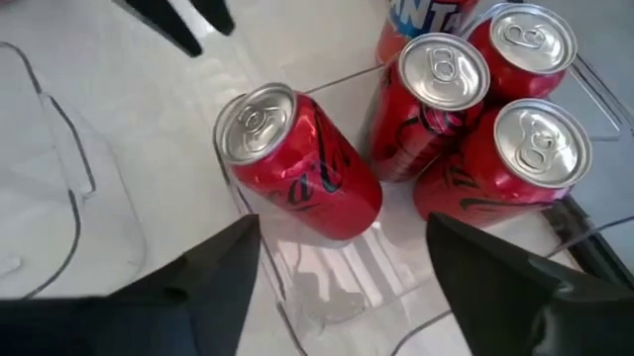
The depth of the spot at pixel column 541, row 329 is 6.1 centimeters.
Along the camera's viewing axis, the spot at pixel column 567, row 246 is 29.1 centimeters out.
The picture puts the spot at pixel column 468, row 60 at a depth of 19.1 centimeters.
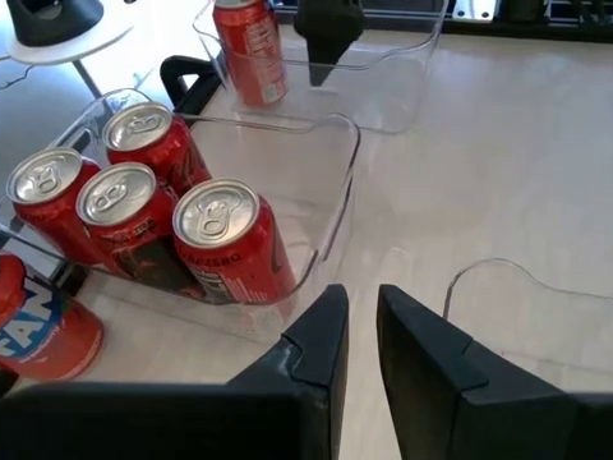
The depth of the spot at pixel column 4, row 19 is 278.6 centimeters.
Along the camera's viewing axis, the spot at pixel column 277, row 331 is 33.7 centimeters out.
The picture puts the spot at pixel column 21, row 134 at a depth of 201.7 centimeters.
